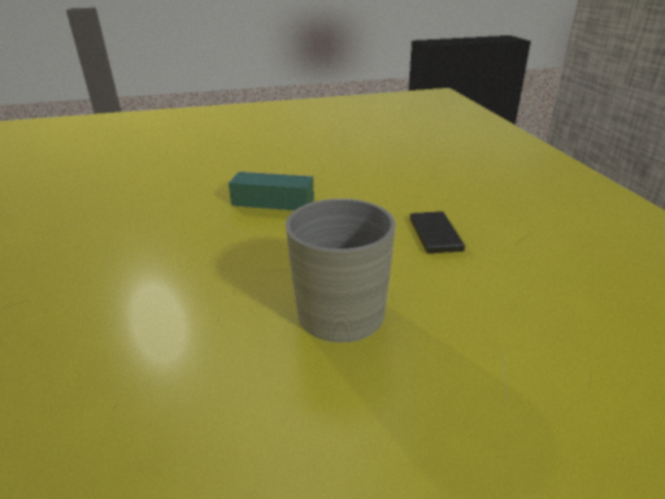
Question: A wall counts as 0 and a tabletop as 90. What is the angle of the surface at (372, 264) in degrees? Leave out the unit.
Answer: 3

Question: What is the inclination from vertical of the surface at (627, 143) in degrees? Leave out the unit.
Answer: 0

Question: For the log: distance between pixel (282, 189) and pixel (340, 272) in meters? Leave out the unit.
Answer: 0.182

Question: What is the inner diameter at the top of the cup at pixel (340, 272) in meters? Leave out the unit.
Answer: 0.056

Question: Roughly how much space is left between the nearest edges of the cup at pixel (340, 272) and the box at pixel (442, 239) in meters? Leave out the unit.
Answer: 0.065

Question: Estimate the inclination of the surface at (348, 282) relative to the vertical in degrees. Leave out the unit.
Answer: 3

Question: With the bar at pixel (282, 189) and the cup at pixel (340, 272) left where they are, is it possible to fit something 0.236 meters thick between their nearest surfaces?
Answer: No

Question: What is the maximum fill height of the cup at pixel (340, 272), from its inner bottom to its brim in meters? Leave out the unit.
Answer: 0.062

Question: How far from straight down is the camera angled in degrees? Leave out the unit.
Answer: 58

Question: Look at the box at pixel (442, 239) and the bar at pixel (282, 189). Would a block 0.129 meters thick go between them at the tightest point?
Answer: No

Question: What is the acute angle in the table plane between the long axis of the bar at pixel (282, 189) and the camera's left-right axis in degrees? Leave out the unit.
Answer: 11

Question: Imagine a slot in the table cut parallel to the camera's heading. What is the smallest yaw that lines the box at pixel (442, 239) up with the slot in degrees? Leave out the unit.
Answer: 5

